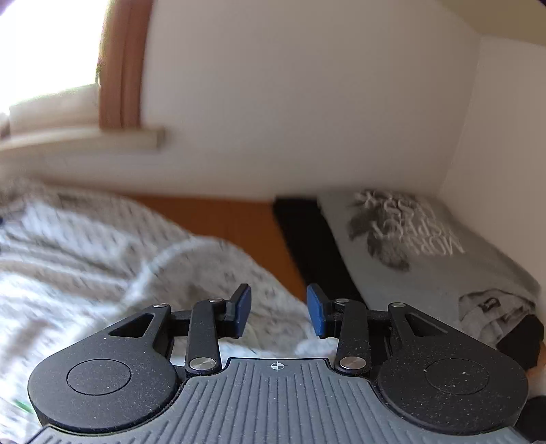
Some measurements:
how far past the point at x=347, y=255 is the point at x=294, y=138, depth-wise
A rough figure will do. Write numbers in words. Seven centimetres.
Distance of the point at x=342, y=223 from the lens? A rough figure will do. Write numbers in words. Thirty-five centimetres.
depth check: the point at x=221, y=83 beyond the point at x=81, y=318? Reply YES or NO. YES.
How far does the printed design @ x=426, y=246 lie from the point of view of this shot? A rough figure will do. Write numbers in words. Thirty-three centimetres.
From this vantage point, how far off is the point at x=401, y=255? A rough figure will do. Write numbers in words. Thirty centimetres.
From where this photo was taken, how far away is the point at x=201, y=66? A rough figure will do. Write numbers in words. Twenty-nine centimetres.
